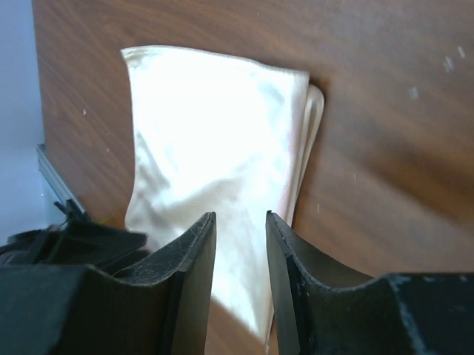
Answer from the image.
1. My fingers vs the cloth near (226, 125): how far apart, left to right?
Left by 0.5 in
2. How far must the jaws travel forward to reach the level of the cloth near (226, 125)?
4.8 in
